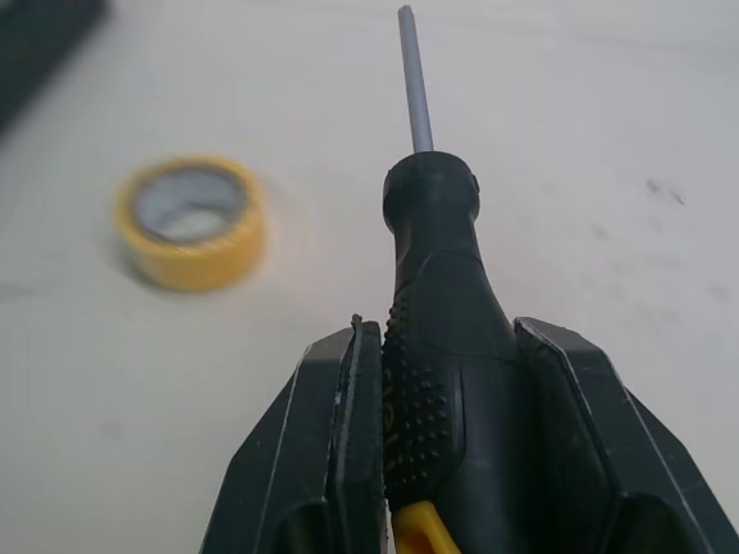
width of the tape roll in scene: 45 mm
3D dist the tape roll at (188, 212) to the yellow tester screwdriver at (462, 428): 143 mm
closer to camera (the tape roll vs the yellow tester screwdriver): the yellow tester screwdriver
